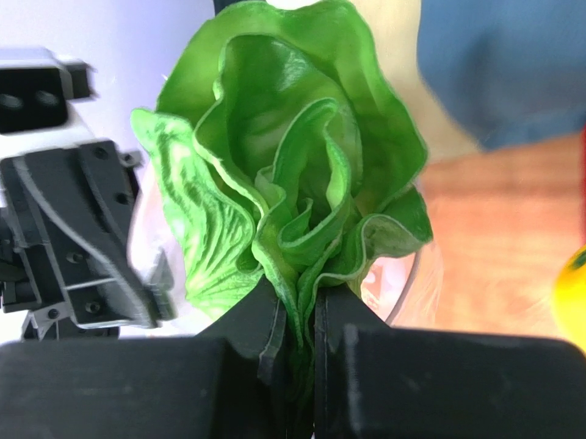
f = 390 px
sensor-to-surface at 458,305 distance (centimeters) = 42
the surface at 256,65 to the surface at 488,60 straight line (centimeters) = 17
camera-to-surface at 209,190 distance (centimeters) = 13
